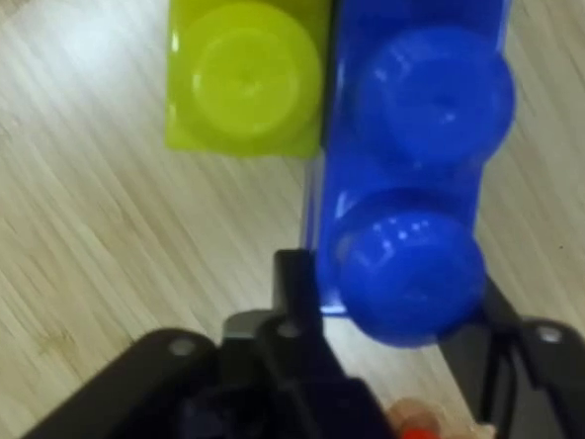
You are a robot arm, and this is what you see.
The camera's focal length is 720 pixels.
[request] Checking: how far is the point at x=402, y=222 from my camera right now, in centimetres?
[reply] That's 13.1 centimetres.
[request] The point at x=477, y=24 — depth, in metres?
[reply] Maybe 0.129 metres.
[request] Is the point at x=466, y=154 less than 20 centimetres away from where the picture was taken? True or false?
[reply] True
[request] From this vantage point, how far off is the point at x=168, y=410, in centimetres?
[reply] The point at x=168, y=410 sits about 10.5 centimetres away.
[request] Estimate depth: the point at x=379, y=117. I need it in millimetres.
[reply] 122 millimetres, roughly.
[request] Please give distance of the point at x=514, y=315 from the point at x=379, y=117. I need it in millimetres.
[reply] Roughly 48 millimetres.
